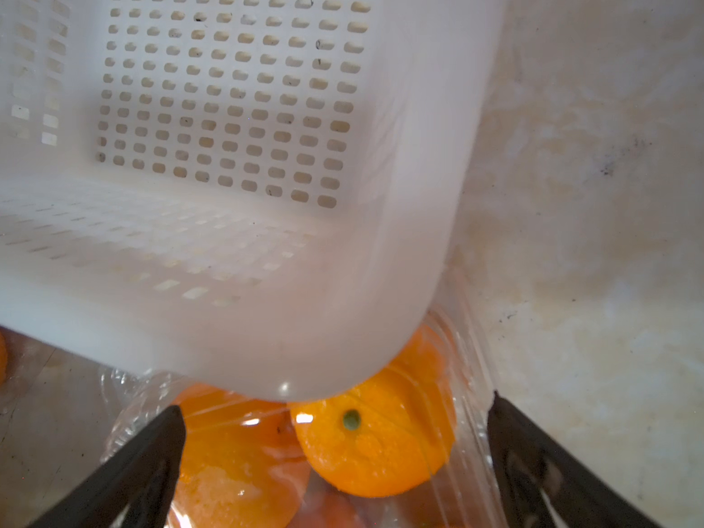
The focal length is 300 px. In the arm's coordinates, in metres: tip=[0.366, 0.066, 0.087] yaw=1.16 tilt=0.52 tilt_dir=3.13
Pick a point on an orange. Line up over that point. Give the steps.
Orange: at (375, 436)
Where the gripper would land: (343, 389)
Error right in the image ≈ 0.013 m
Error up in the image ≈ -0.016 m
Image right, in the arm's axes = (cos(yaw), sin(yaw)) = (cos(1.16), sin(1.16)) = (0.399, 0.917)
Image up, in the arm's axes = (-sin(yaw), cos(yaw)) = (-0.917, 0.399)
Move = error right × image right + error up × image up = 0.013 × (0.399, 0.917) + (-0.016) × (-0.917, 0.399) = (0.020, 0.006) m
Target = tip + move = (0.366, 0.066) + (0.020, 0.006) = (0.386, 0.072) m
Length of the move = √(0.020² + 0.006²) = 0.021 m
Lined up to begin with (within 0.02 m)? 0.021 ≥ 0.02, so no
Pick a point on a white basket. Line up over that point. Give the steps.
White basket: at (179, 166)
Where the gripper would land: (343, 389)
Error right in the image ≈ -0.118 m
Error up in the image ≈ 0.103 m
Image right, in the arm's axes = (cos(yaw), sin(yaw)) = (cos(1.16), sin(1.16)) = (0.399, 0.917)
Image up, in the arm's axes = (-sin(yaw), cos(yaw)) = (-0.917, 0.399)
Move = error right × image right + error up × image up = -0.118 × (0.399, 0.917) + 0.103 × (-0.917, 0.399) = (-0.142, -0.067) m
Target = tip + move = (0.366, 0.066) + (-0.142, -0.067) = (0.224, -0.001) m
Length of the move = √((-0.142)² + (-0.067)²) = 0.157 m
Lined up to begin with (within 0.02 m)? 0.157 ≥ 0.02, so no
